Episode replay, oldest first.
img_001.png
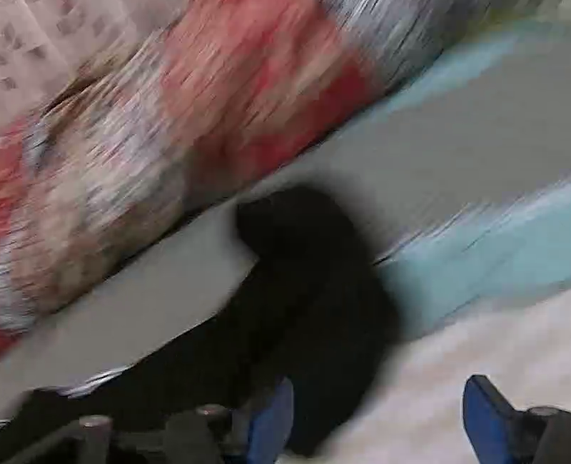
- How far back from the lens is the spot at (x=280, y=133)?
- That's 58.3 cm.
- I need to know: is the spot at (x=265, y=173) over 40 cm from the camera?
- yes
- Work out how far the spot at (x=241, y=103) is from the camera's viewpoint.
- The spot at (x=241, y=103) sits about 57.1 cm away.
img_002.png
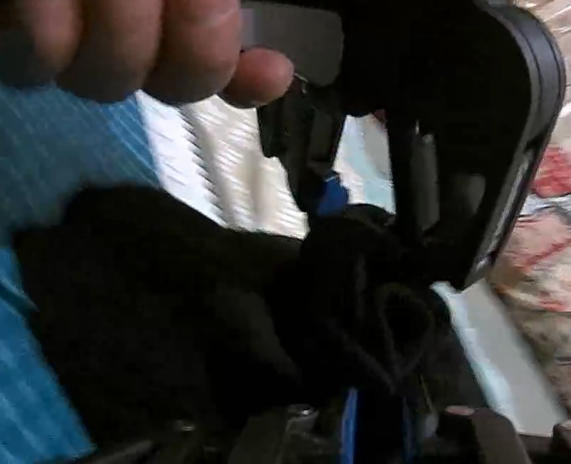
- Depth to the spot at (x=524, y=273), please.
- Approximately 68.3 cm.
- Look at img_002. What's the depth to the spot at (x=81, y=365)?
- I'd say 15.6 cm.
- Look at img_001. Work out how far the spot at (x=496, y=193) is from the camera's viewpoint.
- About 34.2 cm from the camera.
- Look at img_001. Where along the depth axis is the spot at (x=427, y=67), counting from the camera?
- It's roughly 55.1 cm from the lens.
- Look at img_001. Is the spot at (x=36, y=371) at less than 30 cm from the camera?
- no
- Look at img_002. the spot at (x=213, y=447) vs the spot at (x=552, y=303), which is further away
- The spot at (x=552, y=303) is farther.
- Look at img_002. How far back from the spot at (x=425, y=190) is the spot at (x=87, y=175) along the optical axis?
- 4.8 cm more distance.
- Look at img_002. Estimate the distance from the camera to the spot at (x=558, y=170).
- 97.6 cm.
